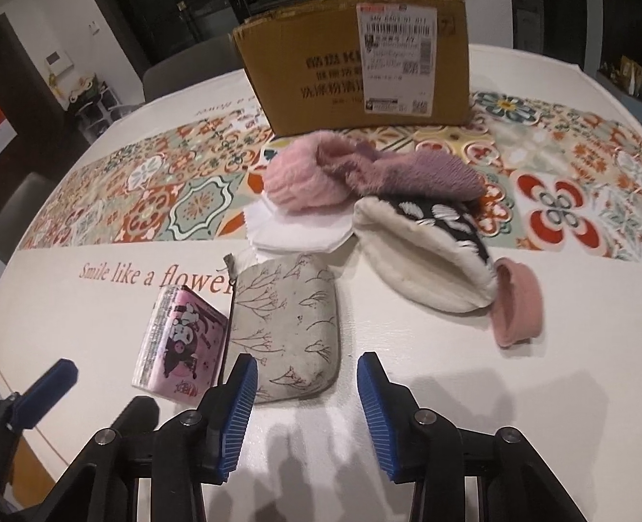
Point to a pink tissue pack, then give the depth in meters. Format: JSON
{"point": [182, 341], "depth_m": 0.161}
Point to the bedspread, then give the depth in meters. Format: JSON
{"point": null, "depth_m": null}
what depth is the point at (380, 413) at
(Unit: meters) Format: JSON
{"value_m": 0.078}
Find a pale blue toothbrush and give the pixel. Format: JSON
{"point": null}
